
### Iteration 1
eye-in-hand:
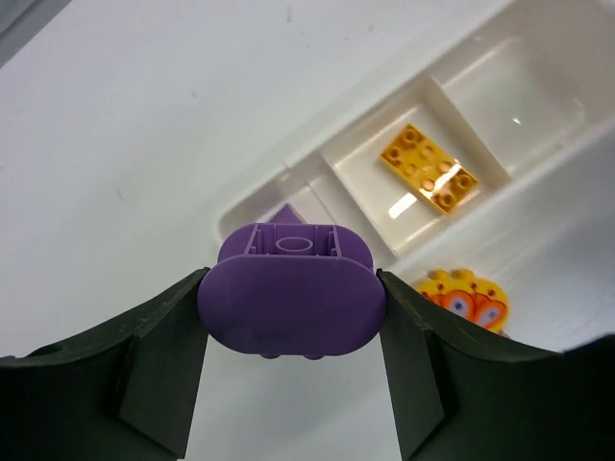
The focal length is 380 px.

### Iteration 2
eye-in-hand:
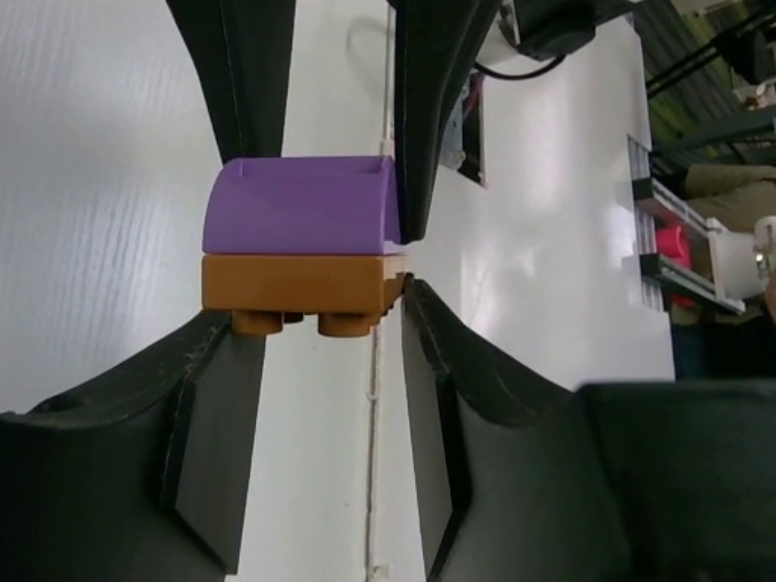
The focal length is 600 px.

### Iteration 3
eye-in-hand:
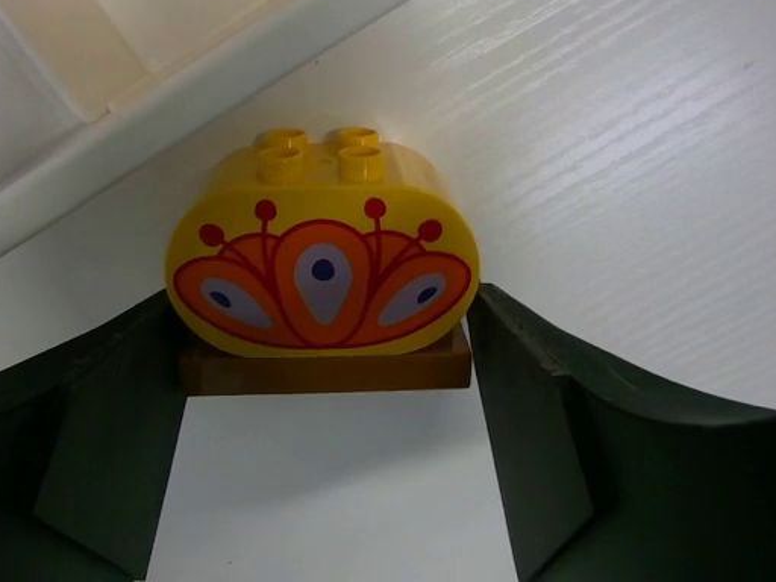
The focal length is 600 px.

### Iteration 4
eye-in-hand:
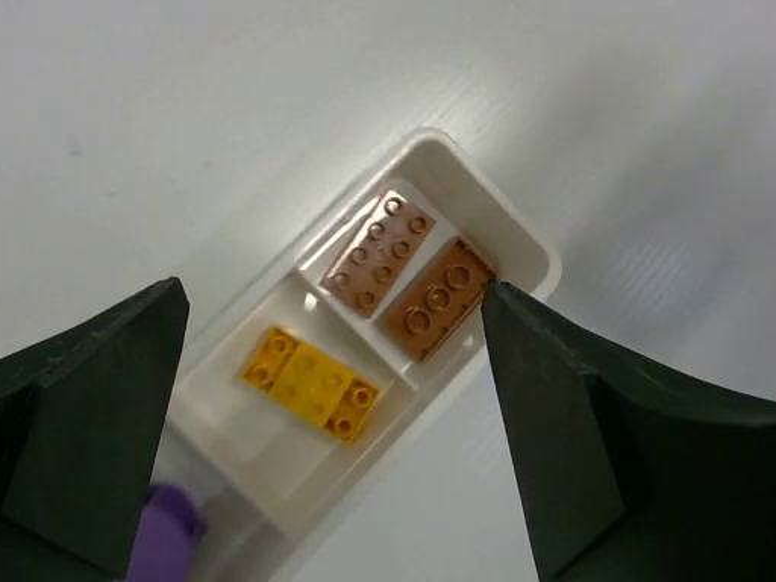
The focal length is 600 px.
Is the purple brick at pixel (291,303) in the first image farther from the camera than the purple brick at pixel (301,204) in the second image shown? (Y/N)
Y
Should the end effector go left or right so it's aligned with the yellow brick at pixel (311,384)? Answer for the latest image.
left
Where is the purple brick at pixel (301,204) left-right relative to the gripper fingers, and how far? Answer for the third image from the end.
left: 3 mm
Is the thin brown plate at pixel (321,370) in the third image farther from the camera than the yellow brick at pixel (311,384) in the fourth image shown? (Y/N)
N
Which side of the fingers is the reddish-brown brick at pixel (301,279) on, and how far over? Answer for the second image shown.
left: 3 mm
